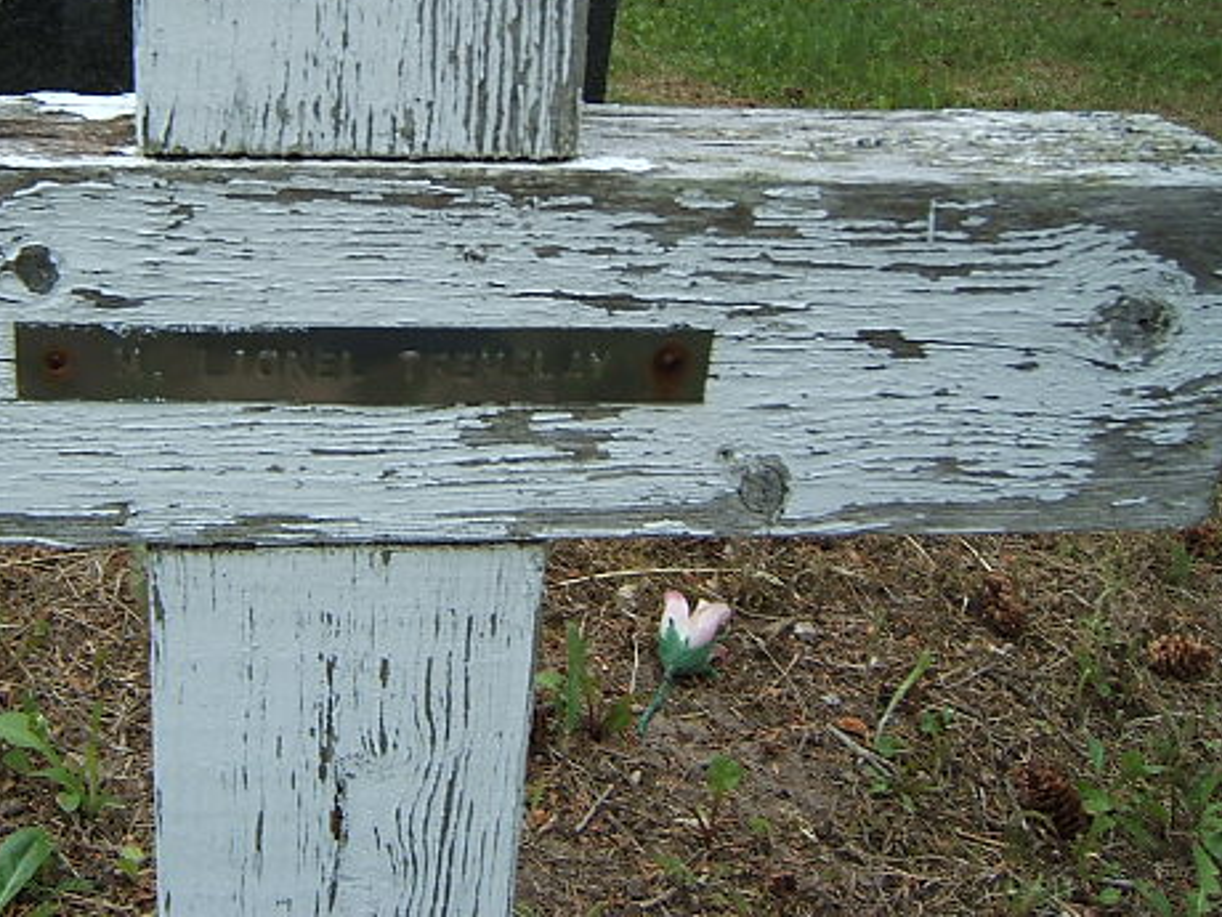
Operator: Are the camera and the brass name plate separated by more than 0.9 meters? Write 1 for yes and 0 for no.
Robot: 0
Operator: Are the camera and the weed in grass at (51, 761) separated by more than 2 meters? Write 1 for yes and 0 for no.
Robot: 0
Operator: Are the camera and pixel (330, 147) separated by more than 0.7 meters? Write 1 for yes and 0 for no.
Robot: 0
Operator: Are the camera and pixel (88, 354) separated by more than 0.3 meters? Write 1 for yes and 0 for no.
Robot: 1
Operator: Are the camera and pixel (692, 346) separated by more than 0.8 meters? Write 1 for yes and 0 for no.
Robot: 0
